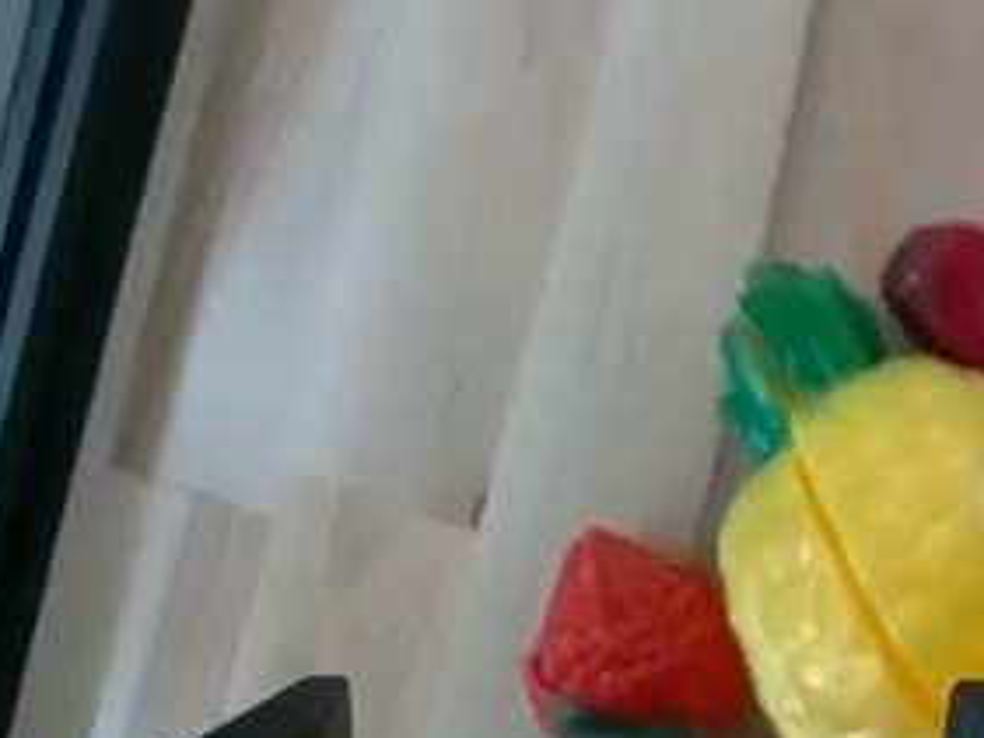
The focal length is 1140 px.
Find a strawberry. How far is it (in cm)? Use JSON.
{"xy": [635, 676], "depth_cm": 15.7}
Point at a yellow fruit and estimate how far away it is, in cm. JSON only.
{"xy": [926, 554], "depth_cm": 12.7}
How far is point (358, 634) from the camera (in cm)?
20.7
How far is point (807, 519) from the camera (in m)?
0.136
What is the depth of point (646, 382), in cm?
18.9
